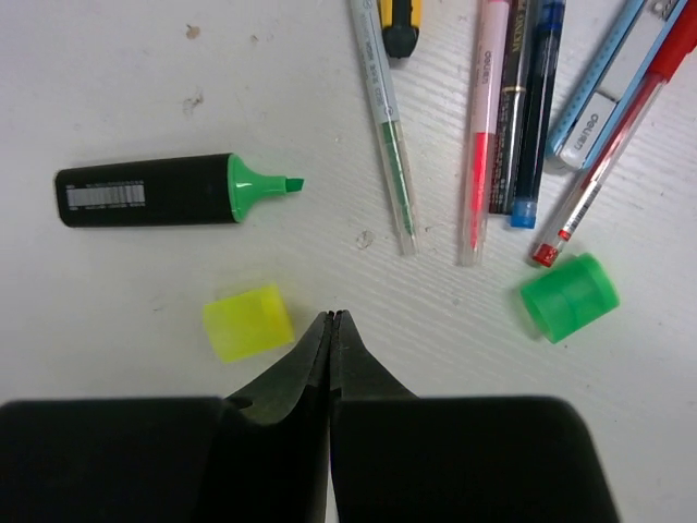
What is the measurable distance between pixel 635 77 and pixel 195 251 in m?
0.19

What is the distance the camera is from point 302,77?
0.17 metres

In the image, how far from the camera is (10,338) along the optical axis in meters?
0.19

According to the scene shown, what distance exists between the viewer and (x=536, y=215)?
0.18 metres

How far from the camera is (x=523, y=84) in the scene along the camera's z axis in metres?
0.16

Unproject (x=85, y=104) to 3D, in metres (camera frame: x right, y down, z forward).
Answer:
(-0.109, -0.066, 0.176)

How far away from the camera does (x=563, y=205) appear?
0.17m

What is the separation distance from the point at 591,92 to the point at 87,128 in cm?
20.2

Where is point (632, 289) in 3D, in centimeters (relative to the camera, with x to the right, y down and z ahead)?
(12.0, 1.1, 18.2)

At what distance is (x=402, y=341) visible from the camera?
0.19 meters

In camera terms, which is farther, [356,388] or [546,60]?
[546,60]

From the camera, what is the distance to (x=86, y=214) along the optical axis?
0.559 ft

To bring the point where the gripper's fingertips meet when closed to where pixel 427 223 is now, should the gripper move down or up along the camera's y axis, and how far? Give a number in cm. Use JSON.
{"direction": "up", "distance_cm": 3.6}

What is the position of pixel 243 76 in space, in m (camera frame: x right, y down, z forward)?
(-0.043, -0.076, 0.173)

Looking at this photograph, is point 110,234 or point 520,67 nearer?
point 520,67

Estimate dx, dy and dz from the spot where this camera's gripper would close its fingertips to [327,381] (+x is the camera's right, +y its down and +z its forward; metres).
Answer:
(0.000, 0.005, -0.059)

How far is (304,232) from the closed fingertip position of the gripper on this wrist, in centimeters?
4.8

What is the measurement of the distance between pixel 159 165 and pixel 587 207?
0.17 m

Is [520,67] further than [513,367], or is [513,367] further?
[513,367]

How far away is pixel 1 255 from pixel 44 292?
0.02 meters

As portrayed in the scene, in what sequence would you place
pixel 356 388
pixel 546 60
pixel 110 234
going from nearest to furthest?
pixel 356 388, pixel 546 60, pixel 110 234

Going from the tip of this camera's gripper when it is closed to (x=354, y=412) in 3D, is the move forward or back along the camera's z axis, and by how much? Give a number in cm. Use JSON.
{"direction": "back", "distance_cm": 11.6}

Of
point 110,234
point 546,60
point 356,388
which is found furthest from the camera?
point 110,234

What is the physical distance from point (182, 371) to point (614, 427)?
0.20 metres

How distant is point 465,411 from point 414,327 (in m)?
0.15

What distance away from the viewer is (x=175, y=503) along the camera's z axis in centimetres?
2.9

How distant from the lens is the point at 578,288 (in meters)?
0.17
